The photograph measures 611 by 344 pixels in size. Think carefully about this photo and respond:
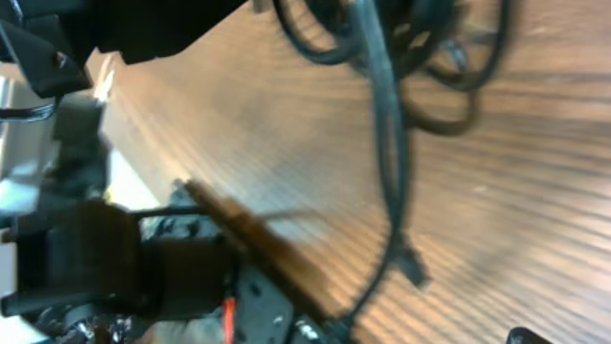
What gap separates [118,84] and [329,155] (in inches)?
21.79

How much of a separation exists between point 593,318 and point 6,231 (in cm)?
32.8

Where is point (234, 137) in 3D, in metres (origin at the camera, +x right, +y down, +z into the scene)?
(-0.068, -0.033, 0.440)

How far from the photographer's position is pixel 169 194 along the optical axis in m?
0.549

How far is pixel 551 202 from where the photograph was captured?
0.206 meters

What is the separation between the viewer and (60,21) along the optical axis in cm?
10.4

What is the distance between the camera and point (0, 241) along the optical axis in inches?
11.15

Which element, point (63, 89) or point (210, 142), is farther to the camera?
point (210, 142)

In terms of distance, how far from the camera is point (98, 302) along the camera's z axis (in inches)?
11.01

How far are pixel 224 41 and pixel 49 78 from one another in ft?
1.273

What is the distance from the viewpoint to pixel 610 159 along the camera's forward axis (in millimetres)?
189

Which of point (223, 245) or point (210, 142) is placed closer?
point (223, 245)

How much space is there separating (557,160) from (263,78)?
26.8 centimetres

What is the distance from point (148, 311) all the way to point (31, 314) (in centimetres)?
7.0

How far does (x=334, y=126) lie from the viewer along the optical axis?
328mm

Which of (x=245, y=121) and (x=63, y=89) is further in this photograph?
(x=245, y=121)

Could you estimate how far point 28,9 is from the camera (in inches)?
3.96

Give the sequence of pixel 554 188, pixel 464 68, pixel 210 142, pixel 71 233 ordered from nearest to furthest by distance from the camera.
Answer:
pixel 554 188 → pixel 464 68 → pixel 71 233 → pixel 210 142

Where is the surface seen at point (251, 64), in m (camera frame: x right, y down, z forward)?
(-0.051, -0.101, 0.431)

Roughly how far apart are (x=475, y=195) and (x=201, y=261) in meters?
0.210

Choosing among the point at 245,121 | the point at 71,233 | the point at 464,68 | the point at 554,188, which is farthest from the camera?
the point at 245,121

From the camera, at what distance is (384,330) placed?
272mm

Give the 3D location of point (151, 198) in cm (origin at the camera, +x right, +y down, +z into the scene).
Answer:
(-20.1, 3.5, 59.2)
